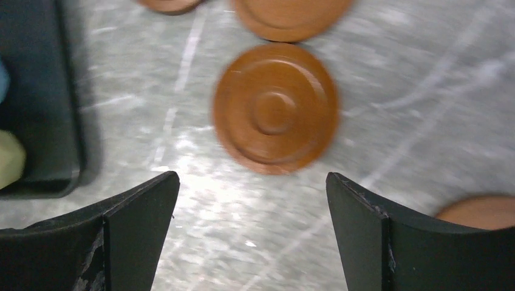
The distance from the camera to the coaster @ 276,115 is 8.8 in.
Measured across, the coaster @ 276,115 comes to 4.2 in.
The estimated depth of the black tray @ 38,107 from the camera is 11.4 in.
